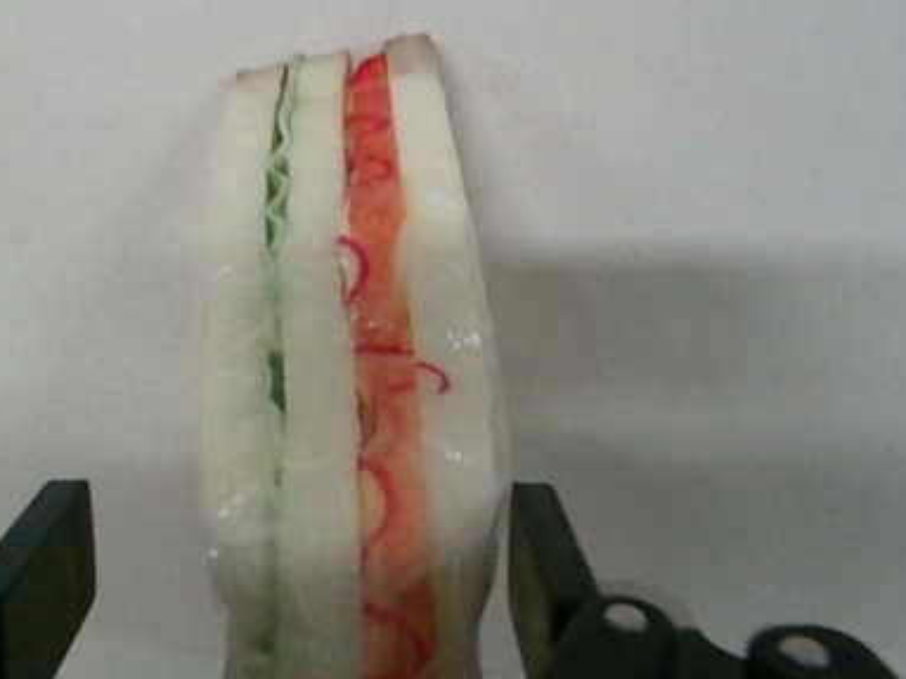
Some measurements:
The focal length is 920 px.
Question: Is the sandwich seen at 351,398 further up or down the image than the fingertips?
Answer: up

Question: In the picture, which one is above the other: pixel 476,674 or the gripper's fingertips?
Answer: the gripper's fingertips

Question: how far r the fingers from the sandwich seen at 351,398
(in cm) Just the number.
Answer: 2.5

